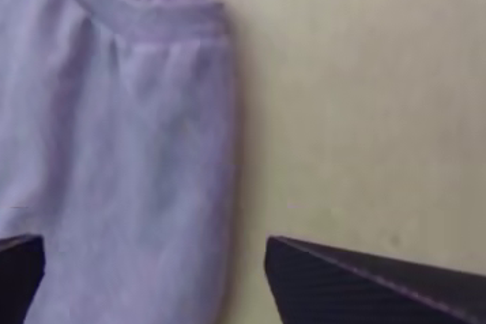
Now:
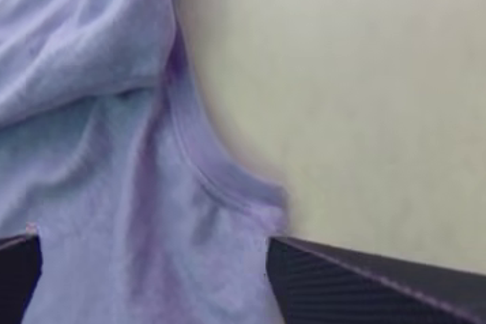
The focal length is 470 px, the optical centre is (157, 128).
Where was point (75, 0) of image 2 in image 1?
out of view
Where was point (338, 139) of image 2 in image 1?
out of view
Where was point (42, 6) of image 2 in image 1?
out of view
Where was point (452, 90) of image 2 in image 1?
out of view
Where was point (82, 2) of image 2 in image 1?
out of view
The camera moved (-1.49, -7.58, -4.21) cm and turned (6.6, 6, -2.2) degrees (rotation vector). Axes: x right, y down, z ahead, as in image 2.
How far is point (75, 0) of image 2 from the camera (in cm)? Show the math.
Same point in image 1: out of view, so can't triangulate
Depth by eye ≈ 23.9 cm
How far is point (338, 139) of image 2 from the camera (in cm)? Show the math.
Same point in image 1: out of view, so can't triangulate
Depth by eye ≈ 21.0 cm
